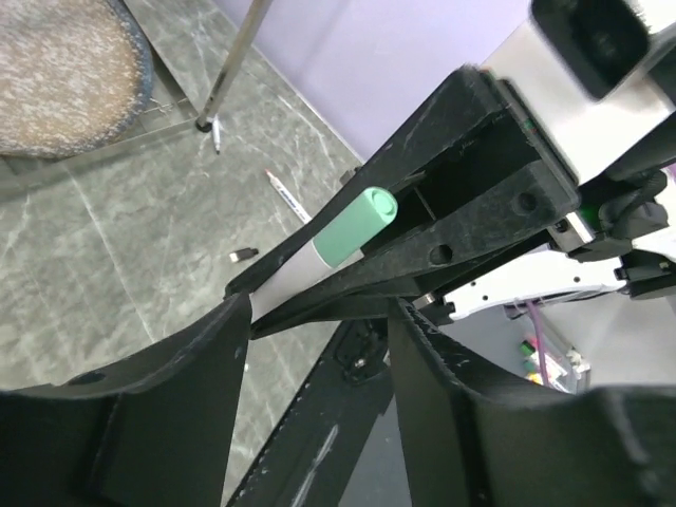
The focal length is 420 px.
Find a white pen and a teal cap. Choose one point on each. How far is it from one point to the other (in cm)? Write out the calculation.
White pen: pixel (278, 185), depth ≈ 62.0 cm
Teal cap: pixel (370, 213), depth ≈ 12.3 cm
Difference across the image ≈ 13.5 cm
Depth difference = 62.0 - 12.3 = 49.7 cm
Total distance = √(difference across the image² + depth difference²) = √(13.5² + 49.7²) = 51.5 cm
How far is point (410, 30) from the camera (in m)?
0.62
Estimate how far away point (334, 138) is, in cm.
73.8
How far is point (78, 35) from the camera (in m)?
0.48
